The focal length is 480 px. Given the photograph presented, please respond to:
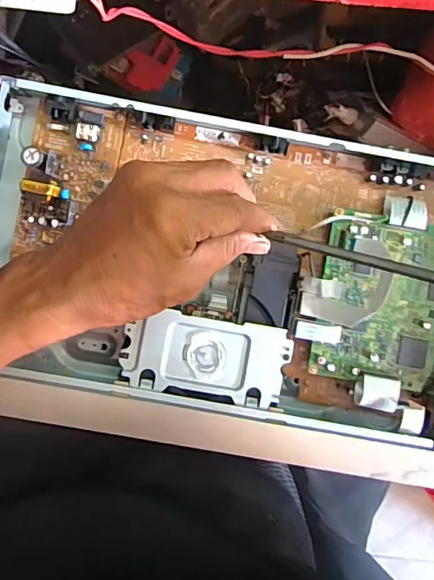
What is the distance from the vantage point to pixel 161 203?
9.56 inches

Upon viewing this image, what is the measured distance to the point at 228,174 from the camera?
280mm

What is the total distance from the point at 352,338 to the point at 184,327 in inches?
5.79

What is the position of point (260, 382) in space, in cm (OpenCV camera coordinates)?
(3.5, 7.4, 41.3)

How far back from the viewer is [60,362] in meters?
0.43

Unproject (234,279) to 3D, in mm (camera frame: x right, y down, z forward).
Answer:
(15, -11, 429)

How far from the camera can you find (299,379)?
1.471 feet

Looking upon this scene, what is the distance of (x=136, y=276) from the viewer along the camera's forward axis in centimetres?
26.0

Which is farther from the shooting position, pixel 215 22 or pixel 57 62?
pixel 57 62

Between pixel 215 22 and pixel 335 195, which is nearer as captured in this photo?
pixel 335 195

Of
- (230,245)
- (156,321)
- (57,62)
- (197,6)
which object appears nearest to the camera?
(230,245)

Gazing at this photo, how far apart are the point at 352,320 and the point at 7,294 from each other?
0.880 ft

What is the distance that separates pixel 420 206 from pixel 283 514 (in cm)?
27.9

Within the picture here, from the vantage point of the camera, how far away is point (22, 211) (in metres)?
0.41

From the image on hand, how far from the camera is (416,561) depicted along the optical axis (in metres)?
1.05

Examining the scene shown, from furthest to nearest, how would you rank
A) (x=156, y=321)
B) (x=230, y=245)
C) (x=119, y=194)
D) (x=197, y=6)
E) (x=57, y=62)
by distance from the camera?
(x=57, y=62), (x=197, y=6), (x=156, y=321), (x=230, y=245), (x=119, y=194)

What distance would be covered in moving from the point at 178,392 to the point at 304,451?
0.379ft

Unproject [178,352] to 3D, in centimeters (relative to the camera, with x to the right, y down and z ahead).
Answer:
(-3.2, 4.9, 40.5)

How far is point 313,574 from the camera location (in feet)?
1.36

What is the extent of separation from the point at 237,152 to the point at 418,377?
0.826ft

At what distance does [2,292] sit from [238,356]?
0.659 feet

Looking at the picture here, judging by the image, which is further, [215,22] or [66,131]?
[215,22]

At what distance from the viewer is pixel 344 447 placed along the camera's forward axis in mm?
423
